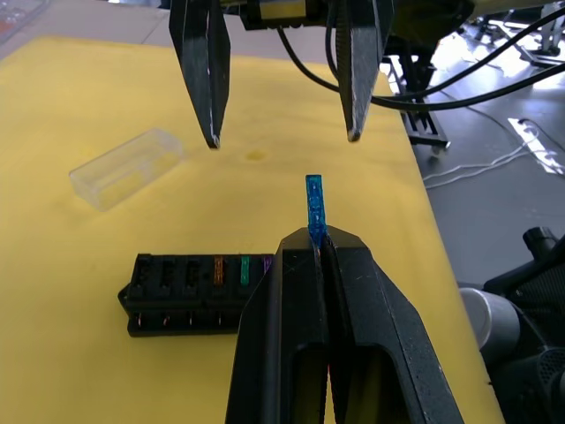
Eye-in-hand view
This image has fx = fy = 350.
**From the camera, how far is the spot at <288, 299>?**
64 millimeters

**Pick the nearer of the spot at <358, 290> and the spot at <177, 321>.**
the spot at <358, 290>

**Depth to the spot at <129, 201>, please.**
284 millimeters

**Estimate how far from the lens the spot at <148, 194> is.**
291 millimeters

